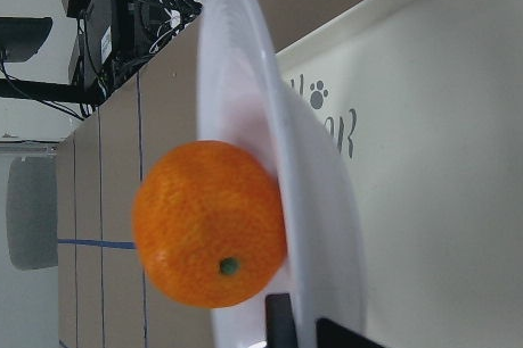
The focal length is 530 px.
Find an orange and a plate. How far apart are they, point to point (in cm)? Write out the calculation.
Orange: at (206, 212), depth ≈ 19.1 cm
Plate: at (250, 109), depth ≈ 23.2 cm
Offset across the image ≈ 4.2 cm
Depth offset = 23.2 - 19.1 = 4.1 cm
Total distance = √(offset across the image² + depth offset²) = √(4.2² + 4.1²) = 5.9 cm
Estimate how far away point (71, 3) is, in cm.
122.5
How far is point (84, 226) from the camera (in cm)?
100.0
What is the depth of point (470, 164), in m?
0.25
